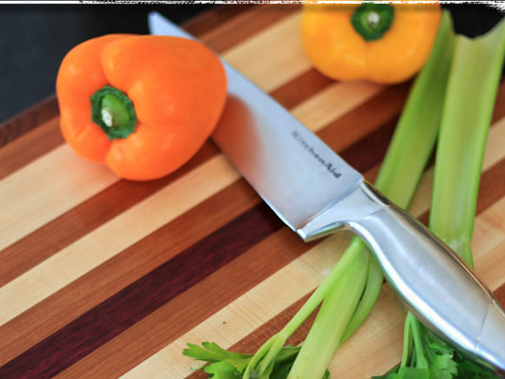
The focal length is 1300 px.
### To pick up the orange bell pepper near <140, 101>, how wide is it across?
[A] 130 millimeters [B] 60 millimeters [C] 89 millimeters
C

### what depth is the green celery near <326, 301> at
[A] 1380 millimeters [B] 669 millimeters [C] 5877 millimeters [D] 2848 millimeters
B

